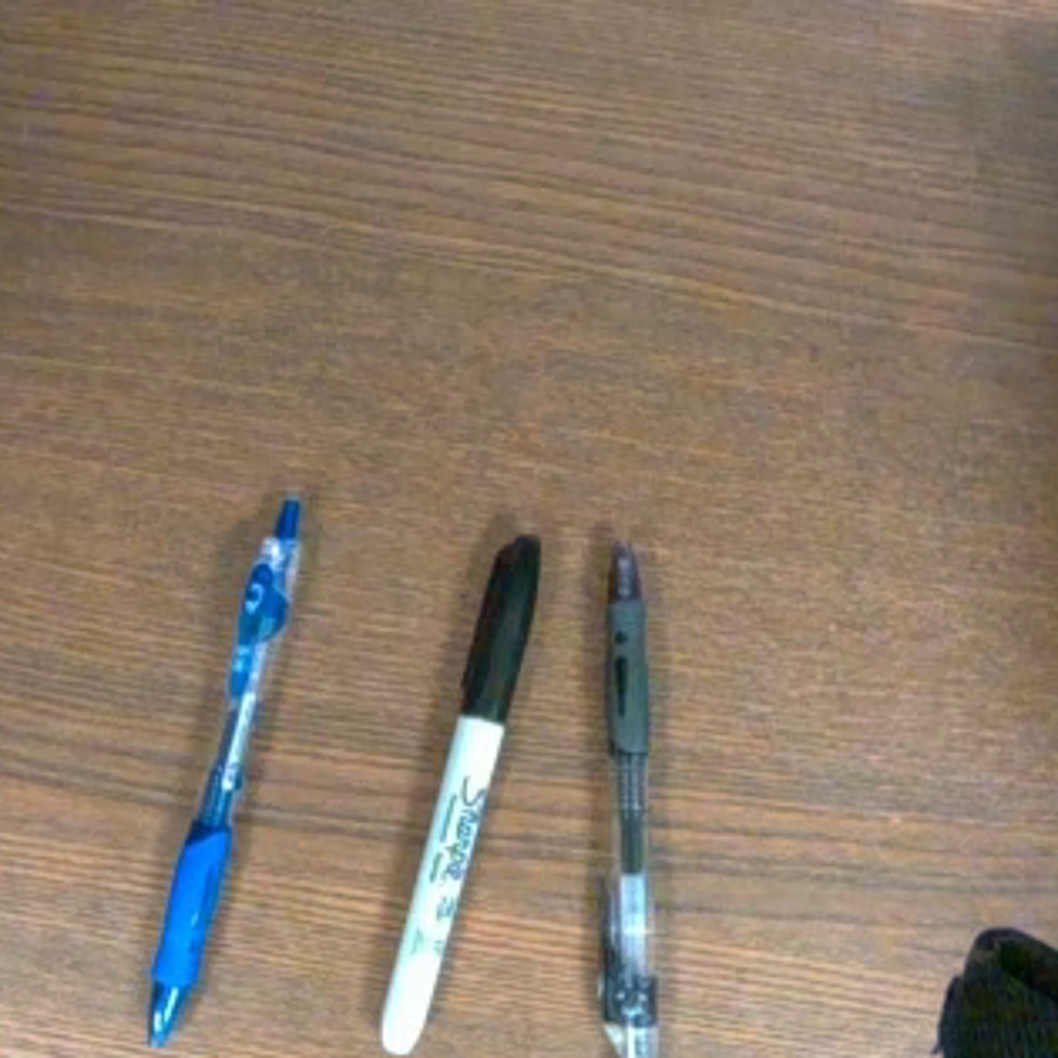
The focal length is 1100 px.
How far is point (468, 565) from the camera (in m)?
0.299
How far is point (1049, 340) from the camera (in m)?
0.309
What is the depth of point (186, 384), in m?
0.307
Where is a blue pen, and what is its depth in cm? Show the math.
Location: (267, 606)
Endpoints: (157, 1047), (292, 499)
Size in the image = √((292 − 157)² + (1047 − 499)²) = 564 px
True size ≈ 14.5 cm
Depth = focal length × true size / size in the image = 1100 × 14.5 / 564 = 28.3 cm
